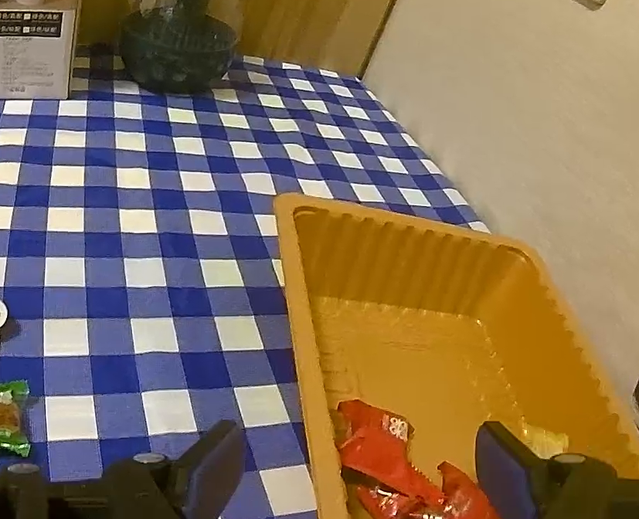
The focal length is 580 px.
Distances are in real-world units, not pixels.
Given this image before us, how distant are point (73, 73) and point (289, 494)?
479 millimetres

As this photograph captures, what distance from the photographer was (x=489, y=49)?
566 millimetres

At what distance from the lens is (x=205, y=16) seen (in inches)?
20.56

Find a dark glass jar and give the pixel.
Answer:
(183, 19)

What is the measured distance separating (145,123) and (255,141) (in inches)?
4.25

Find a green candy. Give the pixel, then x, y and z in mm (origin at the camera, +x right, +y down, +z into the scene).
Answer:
(1,418), at (-159, 76, 246)

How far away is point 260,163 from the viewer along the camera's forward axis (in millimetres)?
520

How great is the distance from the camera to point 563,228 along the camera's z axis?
0.49 m

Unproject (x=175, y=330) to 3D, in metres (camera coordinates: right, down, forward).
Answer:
(-0.089, 0.043, 0.345)

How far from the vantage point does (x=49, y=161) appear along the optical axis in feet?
1.41

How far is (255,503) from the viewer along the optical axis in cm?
27.3

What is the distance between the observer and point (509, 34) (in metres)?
0.54

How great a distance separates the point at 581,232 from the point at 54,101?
0.50 meters

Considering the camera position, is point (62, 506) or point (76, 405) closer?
point (62, 506)

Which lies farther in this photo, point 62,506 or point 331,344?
point 331,344

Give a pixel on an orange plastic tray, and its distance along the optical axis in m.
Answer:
(563, 335), 0.372 m

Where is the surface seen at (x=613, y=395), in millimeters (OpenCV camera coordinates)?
(187, 85, 326)

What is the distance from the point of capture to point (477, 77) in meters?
0.58

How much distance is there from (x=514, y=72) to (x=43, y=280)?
0.47 meters

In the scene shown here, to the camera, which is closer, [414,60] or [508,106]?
[508,106]
